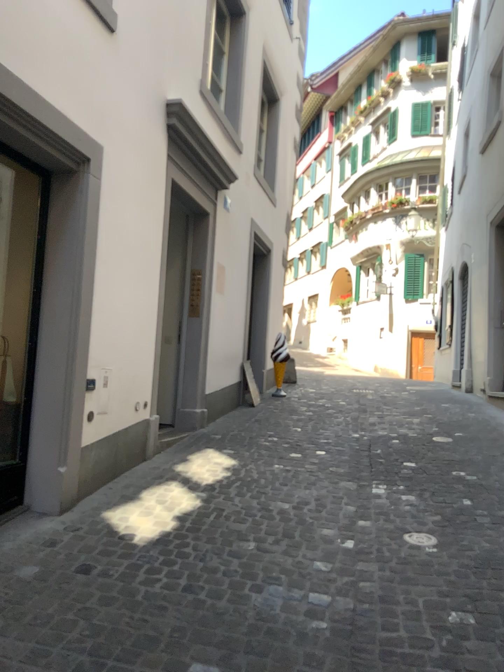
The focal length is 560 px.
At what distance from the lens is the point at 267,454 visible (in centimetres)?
481

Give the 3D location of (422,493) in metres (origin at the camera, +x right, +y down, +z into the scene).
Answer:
(1.18, 1.11, 3.88)

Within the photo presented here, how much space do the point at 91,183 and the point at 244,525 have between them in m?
2.23

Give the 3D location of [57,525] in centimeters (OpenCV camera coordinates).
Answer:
(-108, 105, 308)

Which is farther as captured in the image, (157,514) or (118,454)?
(118,454)

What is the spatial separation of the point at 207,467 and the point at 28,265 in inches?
77.9

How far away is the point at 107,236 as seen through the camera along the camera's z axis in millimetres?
3686

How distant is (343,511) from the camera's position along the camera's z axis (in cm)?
354

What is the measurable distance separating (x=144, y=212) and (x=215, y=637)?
312 cm

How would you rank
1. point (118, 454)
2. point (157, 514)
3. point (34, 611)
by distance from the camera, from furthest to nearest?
point (118, 454) → point (157, 514) → point (34, 611)

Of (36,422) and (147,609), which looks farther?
(36,422)

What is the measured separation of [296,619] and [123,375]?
2.28 metres

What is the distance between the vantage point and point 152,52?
4258mm

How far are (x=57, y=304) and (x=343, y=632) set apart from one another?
2.36 meters

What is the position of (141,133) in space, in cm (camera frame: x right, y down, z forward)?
(-83, -150, 418)

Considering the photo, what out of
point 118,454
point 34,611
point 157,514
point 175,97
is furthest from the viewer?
point 175,97

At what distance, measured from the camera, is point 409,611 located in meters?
2.42

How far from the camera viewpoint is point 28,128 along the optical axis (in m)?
2.92

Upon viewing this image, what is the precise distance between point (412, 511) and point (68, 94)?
326cm

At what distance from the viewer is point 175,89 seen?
4695 millimetres

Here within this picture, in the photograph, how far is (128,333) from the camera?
164 inches

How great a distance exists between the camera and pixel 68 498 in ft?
11.1

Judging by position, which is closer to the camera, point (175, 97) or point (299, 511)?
point (299, 511)
